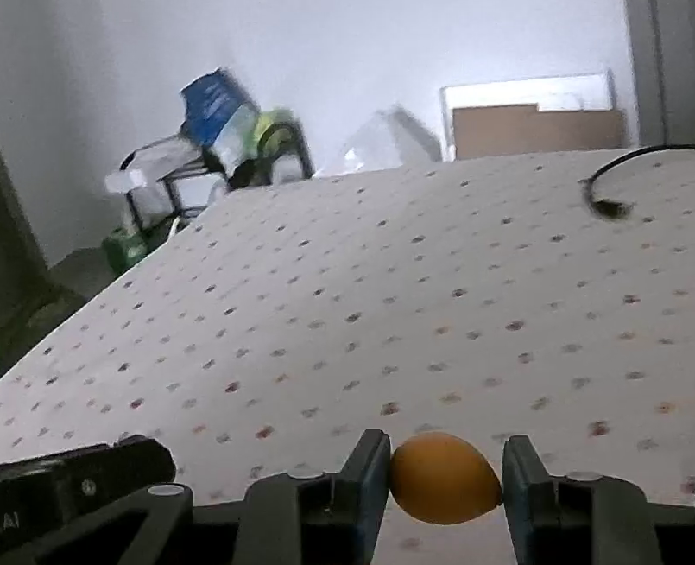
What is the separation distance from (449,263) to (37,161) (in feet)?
8.34

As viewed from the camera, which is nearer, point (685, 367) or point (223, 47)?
point (685, 367)

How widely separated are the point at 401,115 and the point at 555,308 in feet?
5.06

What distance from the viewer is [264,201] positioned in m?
0.55

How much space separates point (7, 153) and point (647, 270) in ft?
9.00

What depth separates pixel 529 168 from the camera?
0.46 m

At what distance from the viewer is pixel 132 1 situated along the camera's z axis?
1962 millimetres

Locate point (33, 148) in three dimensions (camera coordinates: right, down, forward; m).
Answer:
(-1.329, -0.551, 2.424)

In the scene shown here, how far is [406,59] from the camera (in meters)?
1.69

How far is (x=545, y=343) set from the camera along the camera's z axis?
0.27 m

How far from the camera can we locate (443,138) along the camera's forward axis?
1739 millimetres

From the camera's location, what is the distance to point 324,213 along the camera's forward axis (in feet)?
1.61

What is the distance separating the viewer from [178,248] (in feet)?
1.68

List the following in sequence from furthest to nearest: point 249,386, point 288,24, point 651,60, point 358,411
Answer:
point 288,24
point 651,60
point 249,386
point 358,411

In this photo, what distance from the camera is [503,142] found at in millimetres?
1609

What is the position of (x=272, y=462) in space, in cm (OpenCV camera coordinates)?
(-3.2, 7.3, 25.7)

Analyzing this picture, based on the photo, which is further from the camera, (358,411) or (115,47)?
(115,47)

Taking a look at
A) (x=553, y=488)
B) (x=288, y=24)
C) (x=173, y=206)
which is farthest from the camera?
(x=173, y=206)

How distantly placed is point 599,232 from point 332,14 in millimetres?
1560

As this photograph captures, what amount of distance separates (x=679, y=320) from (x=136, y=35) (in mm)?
2158

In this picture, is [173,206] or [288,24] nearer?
[288,24]

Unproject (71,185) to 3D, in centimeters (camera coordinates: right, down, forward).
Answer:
(-116.6, -40.1, 250.2)

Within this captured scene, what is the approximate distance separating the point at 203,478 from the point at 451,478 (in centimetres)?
16.9
